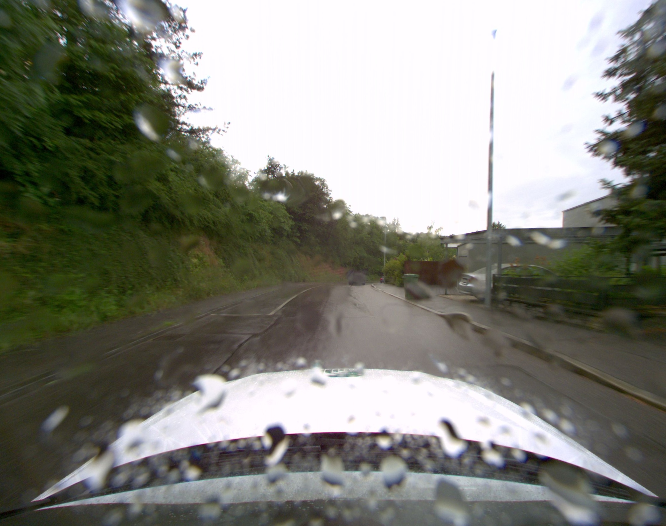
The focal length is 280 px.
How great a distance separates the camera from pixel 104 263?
23.5 feet

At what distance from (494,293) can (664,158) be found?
14.6 feet

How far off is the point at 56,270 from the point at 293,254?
101 ft

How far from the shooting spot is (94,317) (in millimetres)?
6326

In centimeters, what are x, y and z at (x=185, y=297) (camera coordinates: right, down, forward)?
(-557, 131, 1052)

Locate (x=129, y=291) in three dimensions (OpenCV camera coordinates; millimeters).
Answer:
(-5547, 775, 7572)

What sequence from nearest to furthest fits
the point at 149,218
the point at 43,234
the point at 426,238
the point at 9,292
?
the point at 9,292 < the point at 43,234 < the point at 149,218 < the point at 426,238

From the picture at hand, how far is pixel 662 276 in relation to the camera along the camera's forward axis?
18.8 ft

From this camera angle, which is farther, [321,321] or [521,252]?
[521,252]

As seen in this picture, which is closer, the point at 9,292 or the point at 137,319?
the point at 9,292

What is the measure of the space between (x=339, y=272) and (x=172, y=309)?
161ft

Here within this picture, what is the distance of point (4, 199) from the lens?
589 centimetres

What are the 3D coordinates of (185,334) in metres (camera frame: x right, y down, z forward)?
(-3.15, 1.51, 5.92)

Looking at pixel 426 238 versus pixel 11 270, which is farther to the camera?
pixel 426 238

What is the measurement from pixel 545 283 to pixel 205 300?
10969 millimetres

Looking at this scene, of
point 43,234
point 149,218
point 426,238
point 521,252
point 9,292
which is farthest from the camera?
point 426,238

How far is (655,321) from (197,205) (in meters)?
14.9

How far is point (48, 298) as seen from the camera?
18.7ft

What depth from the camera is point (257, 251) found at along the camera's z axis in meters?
22.8

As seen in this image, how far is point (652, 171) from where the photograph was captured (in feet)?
17.2

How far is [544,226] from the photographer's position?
804 centimetres

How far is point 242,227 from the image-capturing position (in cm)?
2074

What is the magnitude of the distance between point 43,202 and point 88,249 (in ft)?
4.37
